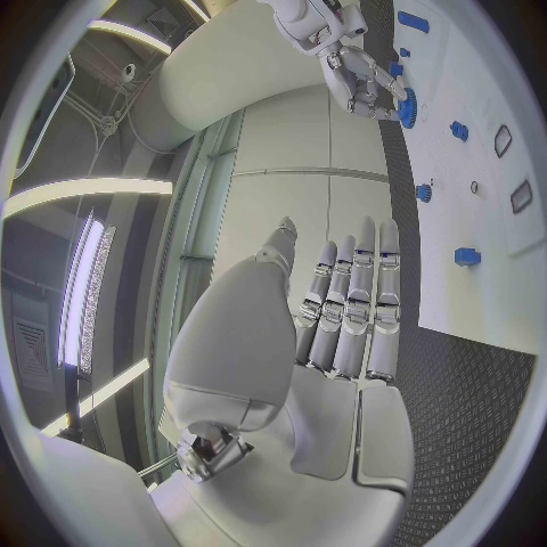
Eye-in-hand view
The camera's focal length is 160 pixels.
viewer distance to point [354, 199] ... 98 cm
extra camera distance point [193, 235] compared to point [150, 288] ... 29 cm
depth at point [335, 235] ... 101 cm
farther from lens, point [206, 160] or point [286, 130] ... Point [206, 160]
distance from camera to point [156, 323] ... 158 cm
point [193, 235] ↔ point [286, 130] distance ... 146 cm
